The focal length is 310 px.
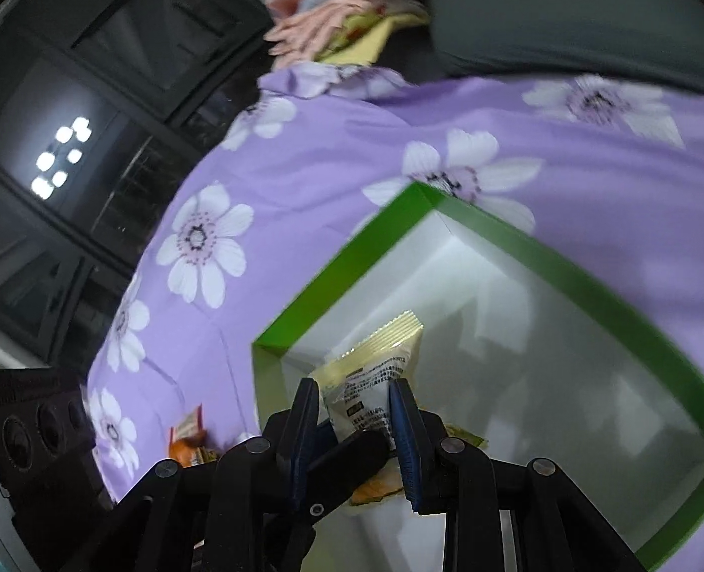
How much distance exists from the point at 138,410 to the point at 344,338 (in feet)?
2.01

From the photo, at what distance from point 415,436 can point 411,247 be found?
20.3cm

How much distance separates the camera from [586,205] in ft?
0.65

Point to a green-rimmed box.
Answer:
(579, 285)

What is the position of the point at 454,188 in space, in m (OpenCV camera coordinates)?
(0.110, -0.107, 0.311)

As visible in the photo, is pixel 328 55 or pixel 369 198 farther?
pixel 328 55

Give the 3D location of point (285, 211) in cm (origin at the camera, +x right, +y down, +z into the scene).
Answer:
(-11.5, -12.9, 52.1)

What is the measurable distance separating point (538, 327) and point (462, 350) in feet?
0.19

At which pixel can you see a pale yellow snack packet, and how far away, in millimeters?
[379, 366], 130 millimeters

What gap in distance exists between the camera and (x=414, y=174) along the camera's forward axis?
1.187ft

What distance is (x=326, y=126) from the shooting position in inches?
19.55

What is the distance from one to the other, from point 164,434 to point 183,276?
1.081 feet

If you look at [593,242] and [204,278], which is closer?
[593,242]

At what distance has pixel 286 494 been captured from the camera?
6.4 cm

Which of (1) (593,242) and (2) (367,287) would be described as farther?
(2) (367,287)

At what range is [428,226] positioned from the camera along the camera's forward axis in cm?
26.1

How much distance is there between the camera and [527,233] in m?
0.23

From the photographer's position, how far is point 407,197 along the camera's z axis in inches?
9.57

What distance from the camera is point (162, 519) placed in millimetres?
45
